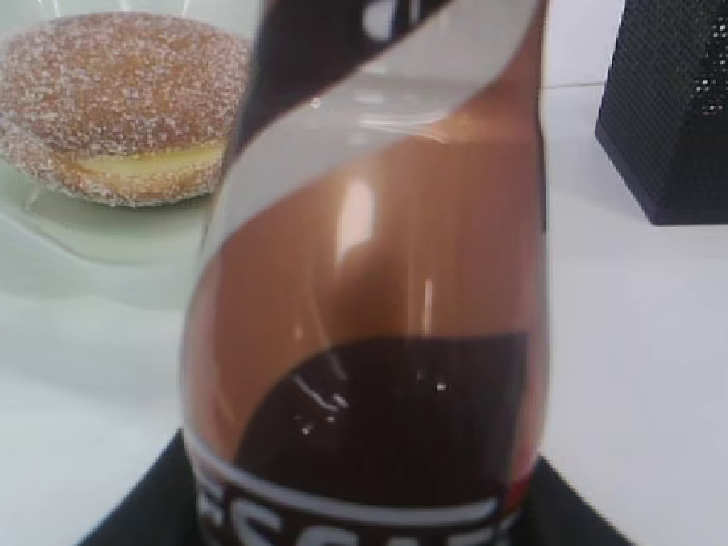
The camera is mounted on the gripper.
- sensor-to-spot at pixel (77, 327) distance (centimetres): 22.2
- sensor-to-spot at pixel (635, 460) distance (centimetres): 19.1
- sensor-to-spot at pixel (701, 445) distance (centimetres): 19.5
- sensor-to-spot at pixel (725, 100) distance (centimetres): 24.7
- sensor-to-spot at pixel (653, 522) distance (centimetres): 17.7
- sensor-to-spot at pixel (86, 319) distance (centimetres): 22.5
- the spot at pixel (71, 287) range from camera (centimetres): 23.6
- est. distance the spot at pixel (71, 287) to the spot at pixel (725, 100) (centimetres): 21.6
